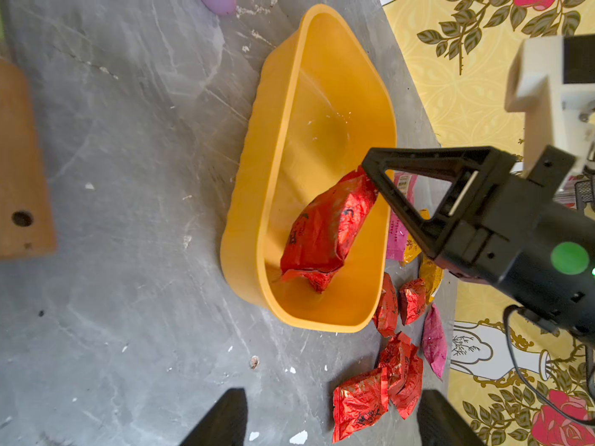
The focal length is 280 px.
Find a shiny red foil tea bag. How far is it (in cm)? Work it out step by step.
Pixel: (328, 228)
Opposite edges: (302, 276), (356, 169)
Size in pixels = sqrt((356 - 302)**2 + (276 - 169)**2) = 120 px
Physical size ~ 8.8 cm
Distance = focal length * physical size / size in pixels = 280 * 8.8 / 120 = 20.5 cm
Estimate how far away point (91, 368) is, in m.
0.16
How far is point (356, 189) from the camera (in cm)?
20.2
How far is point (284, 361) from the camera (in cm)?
27.4
